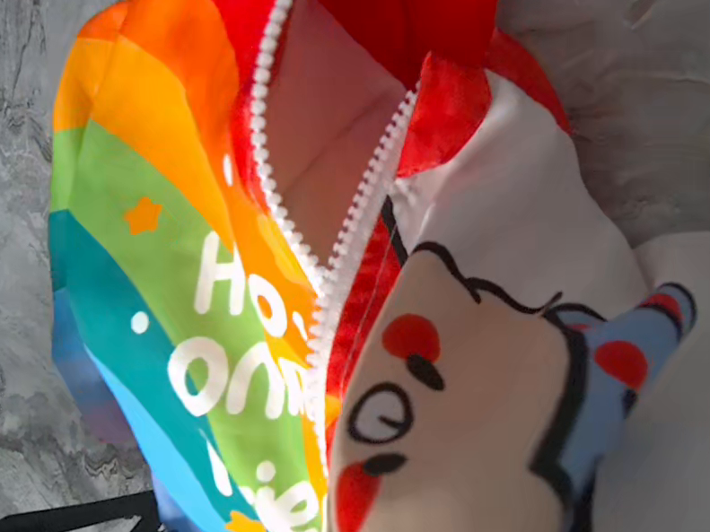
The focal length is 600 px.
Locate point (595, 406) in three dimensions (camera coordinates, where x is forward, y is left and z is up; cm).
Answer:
(9.3, -4.0, -2.2)

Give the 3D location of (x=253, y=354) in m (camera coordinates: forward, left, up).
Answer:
(0.198, 0.031, -0.027)

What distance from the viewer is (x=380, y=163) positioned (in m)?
0.157

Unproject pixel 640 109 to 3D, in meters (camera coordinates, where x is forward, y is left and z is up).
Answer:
(0.196, -0.098, 0.050)

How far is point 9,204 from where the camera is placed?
56.6 cm

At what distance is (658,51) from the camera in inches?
7.54

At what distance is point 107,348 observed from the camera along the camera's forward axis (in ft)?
0.810

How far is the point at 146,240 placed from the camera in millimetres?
220

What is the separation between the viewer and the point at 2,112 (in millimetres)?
569

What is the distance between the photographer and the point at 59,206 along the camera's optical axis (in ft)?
0.830

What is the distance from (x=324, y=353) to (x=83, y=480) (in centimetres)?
41.0

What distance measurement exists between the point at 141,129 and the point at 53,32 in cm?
34.8

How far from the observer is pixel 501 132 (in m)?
0.165

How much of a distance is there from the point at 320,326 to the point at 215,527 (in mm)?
134

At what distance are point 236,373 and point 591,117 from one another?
0.148 meters

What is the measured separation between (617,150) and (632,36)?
0.036 meters

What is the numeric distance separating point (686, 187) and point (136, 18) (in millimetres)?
181

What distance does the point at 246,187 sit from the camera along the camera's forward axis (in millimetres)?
178
